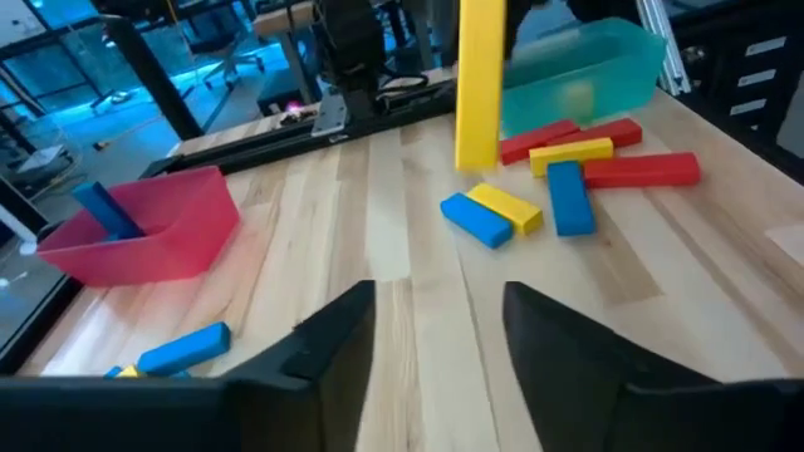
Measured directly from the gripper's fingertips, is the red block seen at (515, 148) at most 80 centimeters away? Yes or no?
Yes
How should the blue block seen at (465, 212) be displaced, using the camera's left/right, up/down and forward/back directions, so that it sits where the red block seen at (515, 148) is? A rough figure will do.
6 centimeters right; 7 centimeters up; 6 centimeters forward
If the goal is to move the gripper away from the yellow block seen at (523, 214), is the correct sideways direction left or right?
Left
